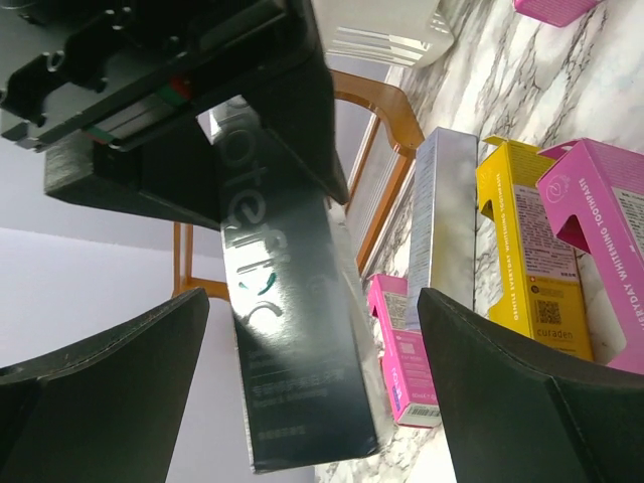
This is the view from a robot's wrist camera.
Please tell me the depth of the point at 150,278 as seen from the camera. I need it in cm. 91.9
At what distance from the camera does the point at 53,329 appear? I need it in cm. 77.9
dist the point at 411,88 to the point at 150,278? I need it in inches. 28.1
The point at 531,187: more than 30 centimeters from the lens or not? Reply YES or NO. NO.
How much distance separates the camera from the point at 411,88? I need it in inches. 20.8
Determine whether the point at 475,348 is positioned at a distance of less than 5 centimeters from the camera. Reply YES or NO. NO.
